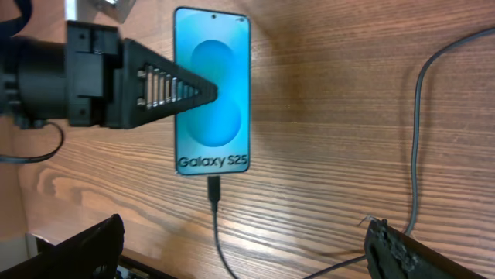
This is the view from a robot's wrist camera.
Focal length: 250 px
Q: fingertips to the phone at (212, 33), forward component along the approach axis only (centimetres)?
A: Roughly 16.8 cm.
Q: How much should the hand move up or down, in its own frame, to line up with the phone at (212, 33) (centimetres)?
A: 6.4 cm up.
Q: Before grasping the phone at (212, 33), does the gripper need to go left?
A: Yep.
